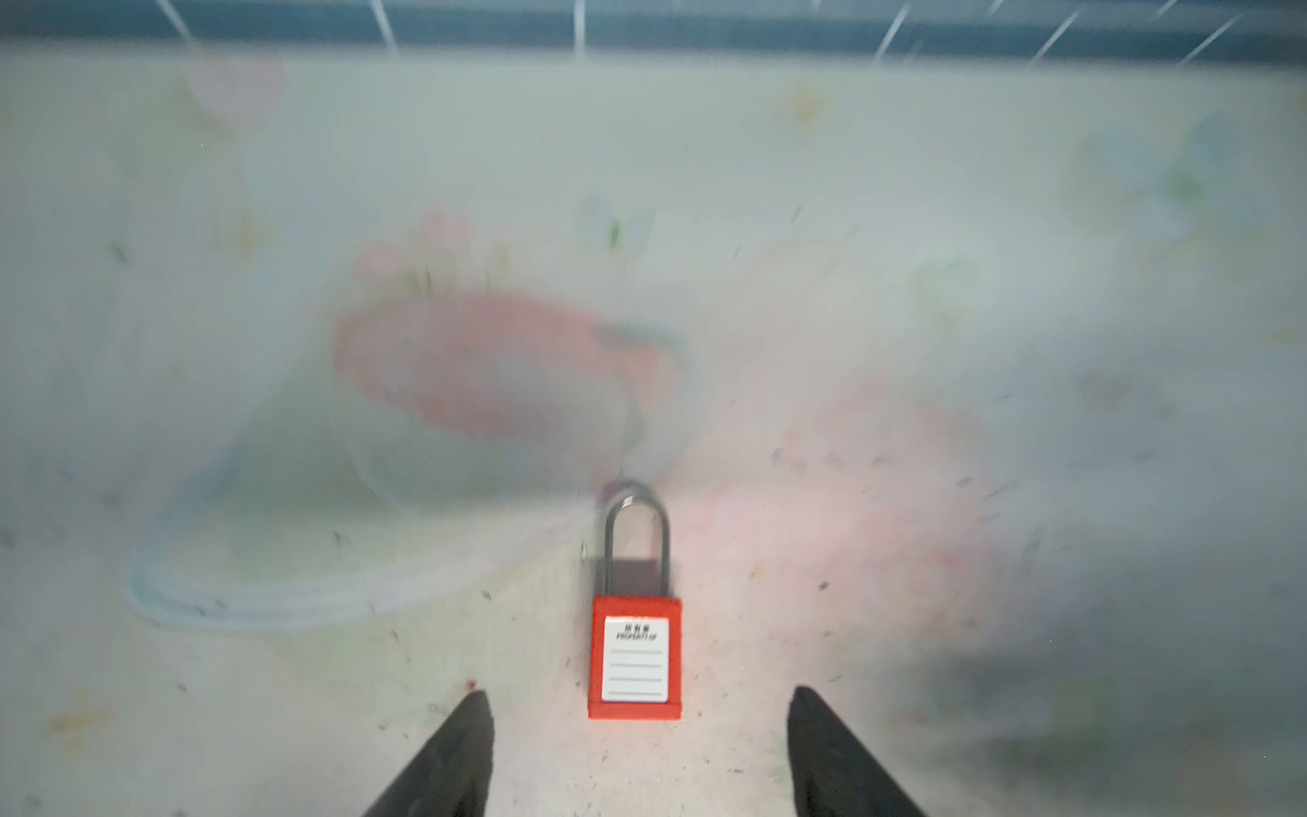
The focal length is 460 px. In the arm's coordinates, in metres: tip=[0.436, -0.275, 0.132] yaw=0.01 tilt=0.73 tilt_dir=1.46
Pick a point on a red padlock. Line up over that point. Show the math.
Red padlock: at (637, 622)
Going straight down, the gripper lands at: (605, 643)
Offset right in the image ≈ 0.013 m
Offset up in the image ≈ 0.008 m
Image right, in the arm's axes = (cos(yaw), sin(yaw)) = (cos(0.01), sin(0.01)) = (1.000, 0.010)
Image up, in the arm's axes = (-sin(yaw), cos(yaw)) = (-0.010, 1.000)
Move = offset right × image right + offset up × image up = 0.013 × (1.000, 0.010) + 0.008 × (-0.010, 1.000) = (0.013, 0.008) m
Target = tip + move = (0.436, -0.275) + (0.013, 0.008) = (0.449, -0.267) m
Distance to move = √(0.013² + 0.008²) = 0.015 m
Lined up before the move (within 0.02 m)? 0.015 < 0.02, so yes
